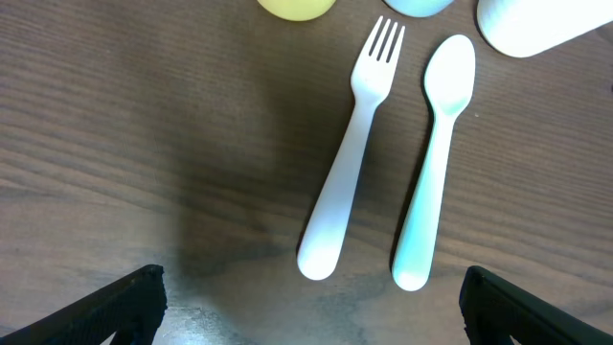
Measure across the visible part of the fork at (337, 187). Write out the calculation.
Physical size ≈ 16.8 cm
Edges: (310, 278), (389, 21)
Size in the image = √((389 − 310)² + (278 − 21)²) = 269 px
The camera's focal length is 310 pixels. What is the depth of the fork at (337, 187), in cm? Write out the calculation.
Depth = focal length × physical size / size in the image = 310 × 16.8 / 269 = 19.4 cm
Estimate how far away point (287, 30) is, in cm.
19.2
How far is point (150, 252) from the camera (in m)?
0.162
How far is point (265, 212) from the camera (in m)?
0.174
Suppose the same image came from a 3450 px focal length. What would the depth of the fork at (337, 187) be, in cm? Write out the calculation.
Depth = focal length × physical size / size in the image = 3450 × 16.8 / 269 = 215.5 cm
